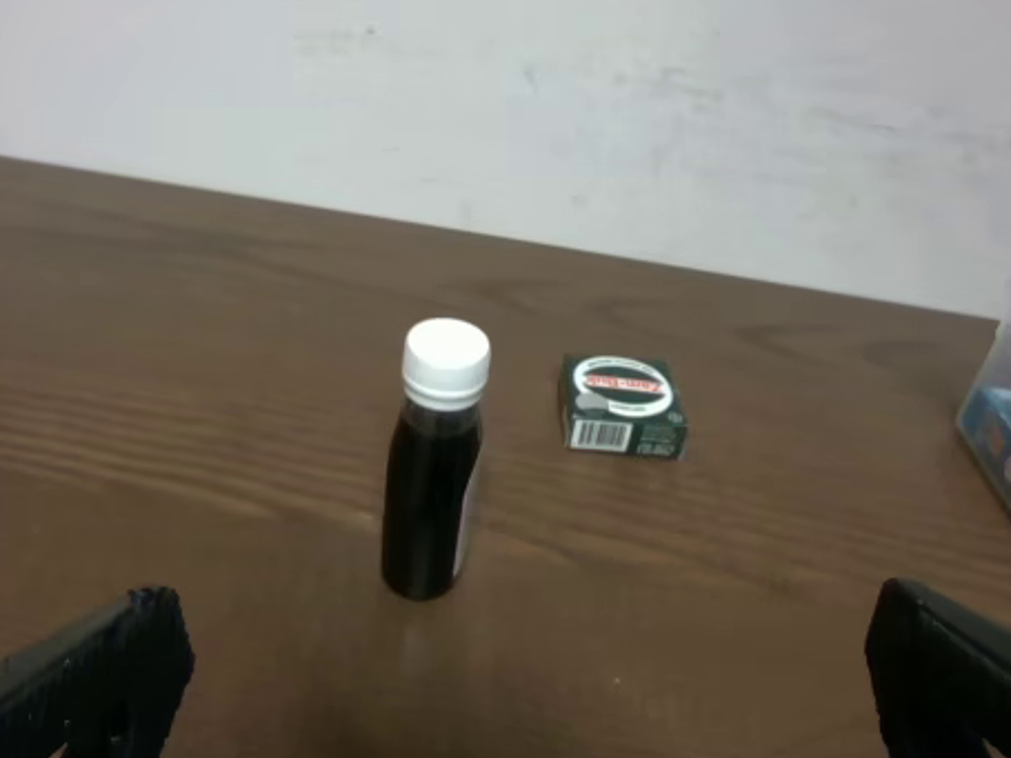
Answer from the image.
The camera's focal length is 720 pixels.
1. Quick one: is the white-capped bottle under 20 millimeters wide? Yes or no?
no
